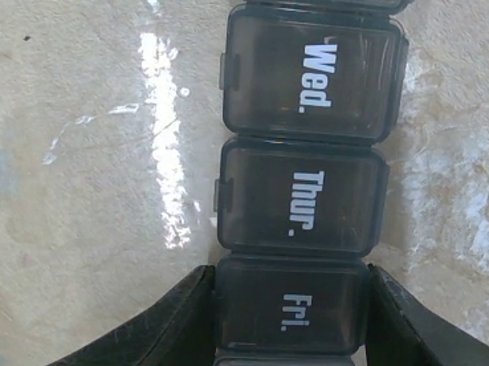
- gripper opening for the lid at (314,74) (cm): 2.7
- length of the lid at (314,74) (cm): 4.0
